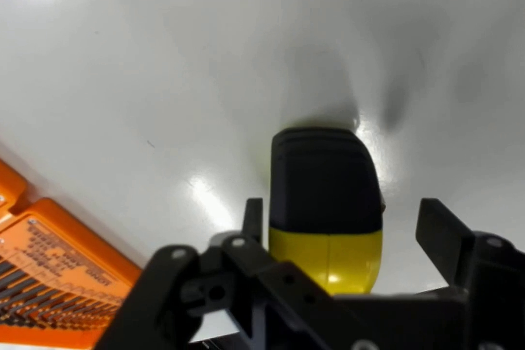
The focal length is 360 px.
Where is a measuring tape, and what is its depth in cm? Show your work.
Position in the image: (327, 184)
Opposite edges: (269, 209), (382, 212)
Apparent size = √((382 − 269)² + (212 − 209)²) = 113 px
Actual size ≈ 4.6 cm
Depth = focal length × actual size ÷ apparent size = 360 × 4.6 ÷ 113 = 14.7 cm
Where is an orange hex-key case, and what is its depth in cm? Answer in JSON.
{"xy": [67, 263], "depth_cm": 23.8}
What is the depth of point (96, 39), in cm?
16.3
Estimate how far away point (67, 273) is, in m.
0.246
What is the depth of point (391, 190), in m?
0.206
